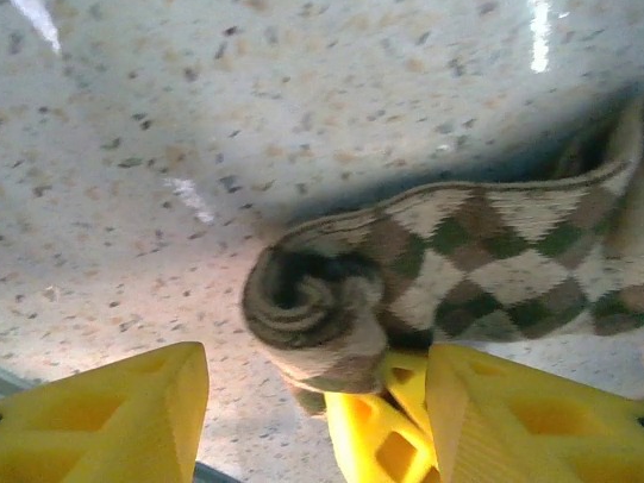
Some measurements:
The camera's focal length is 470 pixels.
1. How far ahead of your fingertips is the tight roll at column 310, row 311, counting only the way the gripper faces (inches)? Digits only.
0.4
